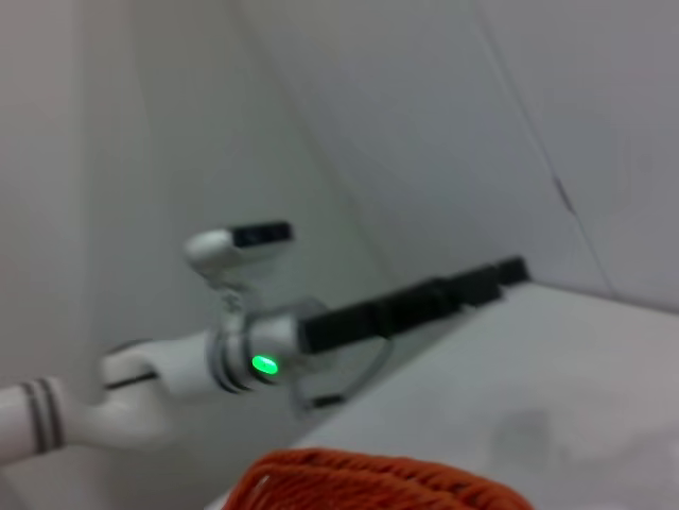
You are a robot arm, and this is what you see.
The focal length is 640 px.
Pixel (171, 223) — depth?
117.8 centimeters
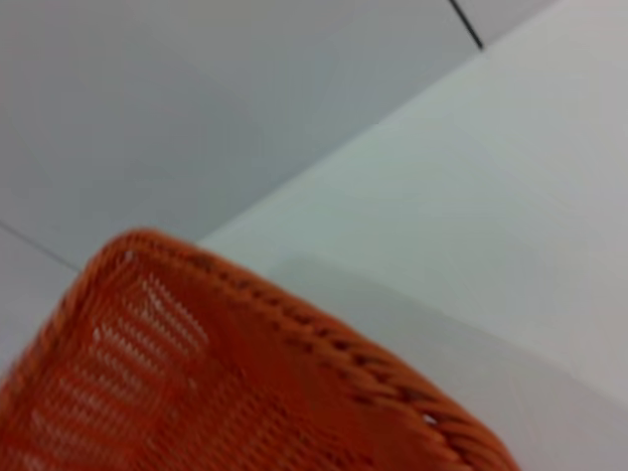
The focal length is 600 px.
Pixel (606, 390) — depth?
23.4 centimeters
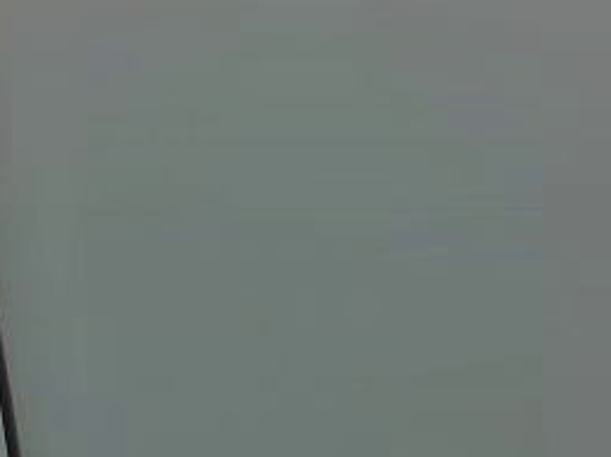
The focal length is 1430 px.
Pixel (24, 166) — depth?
42.2 centimeters
